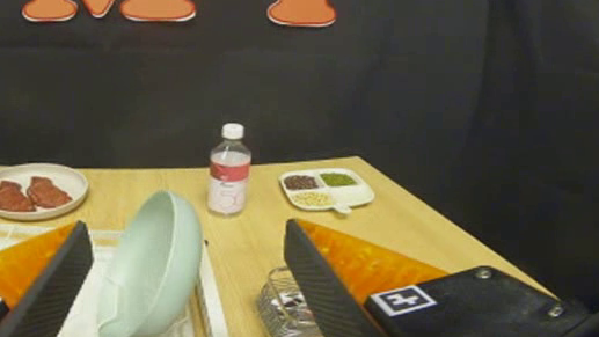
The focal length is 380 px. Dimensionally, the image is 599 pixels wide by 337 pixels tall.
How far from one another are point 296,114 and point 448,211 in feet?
2.011

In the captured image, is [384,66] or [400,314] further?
[384,66]

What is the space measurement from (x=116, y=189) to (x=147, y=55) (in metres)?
0.297

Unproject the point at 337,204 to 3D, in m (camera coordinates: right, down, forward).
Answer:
(0.069, 0.073, 0.669)

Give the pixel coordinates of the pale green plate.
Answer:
[152,268]

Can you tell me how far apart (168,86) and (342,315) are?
0.665 metres

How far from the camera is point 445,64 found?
2.824ft

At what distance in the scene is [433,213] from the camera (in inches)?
27.56

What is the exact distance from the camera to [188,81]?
0.680 m

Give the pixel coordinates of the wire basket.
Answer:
[285,306]

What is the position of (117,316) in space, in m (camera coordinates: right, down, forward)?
(-0.170, 0.188, 0.340)

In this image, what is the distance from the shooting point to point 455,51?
0.856 meters

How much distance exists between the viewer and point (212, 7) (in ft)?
2.063

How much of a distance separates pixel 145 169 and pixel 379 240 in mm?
485

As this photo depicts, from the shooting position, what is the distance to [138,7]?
57.9 cm

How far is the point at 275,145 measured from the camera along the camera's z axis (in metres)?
0.808

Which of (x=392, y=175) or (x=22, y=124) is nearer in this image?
(x=22, y=124)

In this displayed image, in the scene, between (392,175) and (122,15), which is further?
(392,175)

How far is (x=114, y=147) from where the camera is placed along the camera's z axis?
69.3cm
